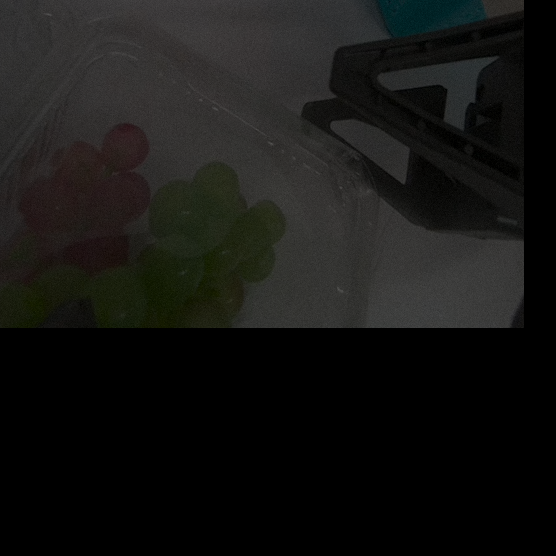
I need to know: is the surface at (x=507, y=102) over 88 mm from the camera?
yep
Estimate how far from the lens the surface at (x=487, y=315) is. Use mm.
approximately 283 mm
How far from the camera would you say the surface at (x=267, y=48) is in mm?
approximately 272 mm
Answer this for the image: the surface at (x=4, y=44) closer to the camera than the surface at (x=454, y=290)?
yep
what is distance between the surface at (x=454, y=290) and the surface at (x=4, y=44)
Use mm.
approximately 275 mm
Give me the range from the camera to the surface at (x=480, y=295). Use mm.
approximately 286 mm
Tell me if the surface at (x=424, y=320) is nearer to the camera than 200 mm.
nope
